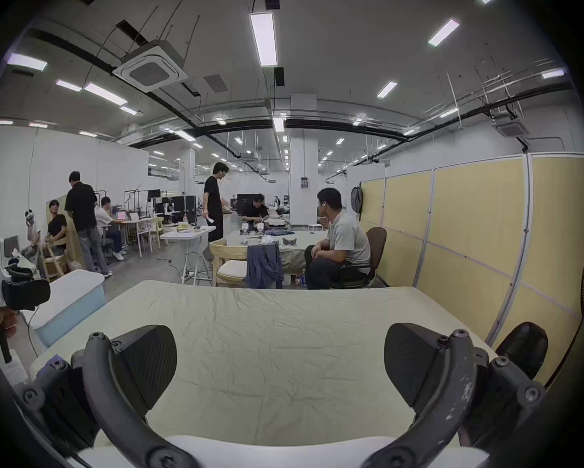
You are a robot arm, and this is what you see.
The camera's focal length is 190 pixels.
I'd like the distance from the camera to the spot at pixel (378, 127). In m, please. 5.98 m
Which is farther away in this picture, the spot at pixel (433, 274) or the spot at pixel (274, 236)? The spot at pixel (274, 236)
Depth estimate for the spot at pixel (382, 136), please. In m, please. 5.79 m
please estimate depth for the spot at pixel (298, 242)
In m, please. 2.34 m
From this vantage point, how far off is the spot at pixel (202, 85) in m? 4.65 m
